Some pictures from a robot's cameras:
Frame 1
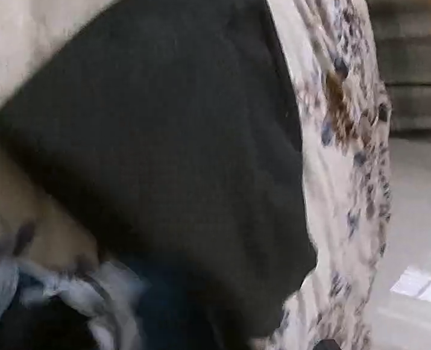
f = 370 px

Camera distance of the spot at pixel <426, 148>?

Approx. 1368 mm.

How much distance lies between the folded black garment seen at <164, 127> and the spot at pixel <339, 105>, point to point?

Approx. 493 mm.

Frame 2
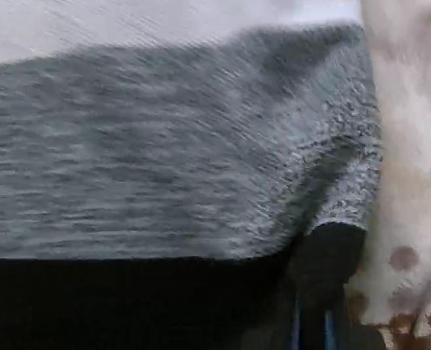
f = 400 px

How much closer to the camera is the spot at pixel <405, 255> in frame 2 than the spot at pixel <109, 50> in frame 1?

56 mm.

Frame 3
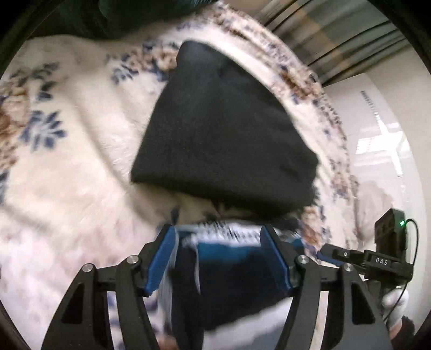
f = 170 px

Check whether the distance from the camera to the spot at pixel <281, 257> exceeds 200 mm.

Nope.

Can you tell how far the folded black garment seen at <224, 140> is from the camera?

Approx. 196 mm.

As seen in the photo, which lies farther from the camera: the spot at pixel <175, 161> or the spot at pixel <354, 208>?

The spot at pixel <354, 208>.

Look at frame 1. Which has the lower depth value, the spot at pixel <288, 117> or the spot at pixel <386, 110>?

The spot at pixel <288, 117>.

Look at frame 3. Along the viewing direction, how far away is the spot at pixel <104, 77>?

Approx. 156 mm.

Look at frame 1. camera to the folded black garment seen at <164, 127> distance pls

Approx. 209 mm.

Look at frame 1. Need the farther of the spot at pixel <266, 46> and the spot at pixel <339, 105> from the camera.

The spot at pixel <339, 105>.

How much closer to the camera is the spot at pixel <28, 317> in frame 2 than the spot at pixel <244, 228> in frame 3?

57 mm.

